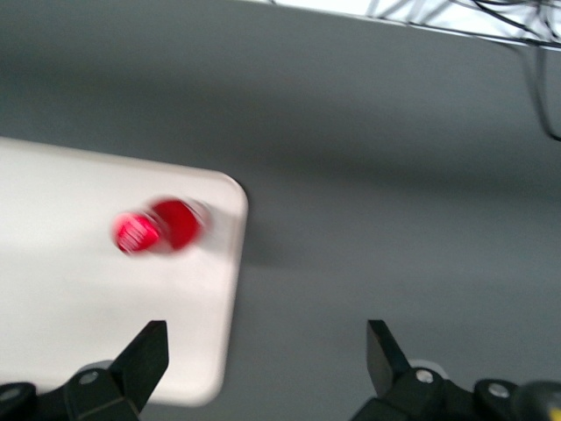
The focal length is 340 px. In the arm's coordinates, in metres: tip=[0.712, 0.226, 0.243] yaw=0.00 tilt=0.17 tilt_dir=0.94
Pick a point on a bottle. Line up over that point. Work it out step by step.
Bottle: pixel (162, 226)
Going straight down, the gripper lands at: (256, 258)
Error right in the image ≈ -0.067 m
Error up in the image ≈ 0.045 m
Image right, in the arm's axes = (cos(yaw), sin(yaw)) = (cos(0.00), sin(0.00)) = (1.000, 0.000)
Image up, in the arm's axes = (-sin(yaw), cos(yaw)) = (0.000, 1.000)
Move = error right × image right + error up × image up = -0.067 × (1.000, 0.000) + 0.045 × (0.000, 1.000) = (-0.067, 0.045) m
New position = tip + move = (0.712, 0.226) + (-0.067, 0.045) = (0.645, 0.271) m
Distance to move = √((-0.067)² + 0.045²) = 0.081 m
Lined up before the move (within 0.02 m)? 0.081 ≥ 0.02, so no
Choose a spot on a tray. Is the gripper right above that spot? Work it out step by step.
Tray: pixel (70, 298)
Going straight down, the gripper lands at: (256, 258)
Error right in the image ≈ -0.210 m
Error up in the image ≈ -0.038 m
Image right, in the arm's axes = (cos(yaw), sin(yaw)) = (cos(0.00), sin(0.00)) = (1.000, 0.000)
Image up, in the arm's axes = (-sin(yaw), cos(yaw)) = (0.000, 1.000)
Move = error right × image right + error up × image up = -0.210 × (1.000, 0.000) + (-0.038) × (0.000, 1.000) = (-0.210, -0.038) m
New position = tip + move = (0.712, 0.226) + (-0.210, -0.038) = (0.502, 0.188) m
Distance to move = √((-0.210)² + (-0.038)²) = 0.213 m
Lined up (within 0.02 m)? 0.213 ≥ 0.02, so no
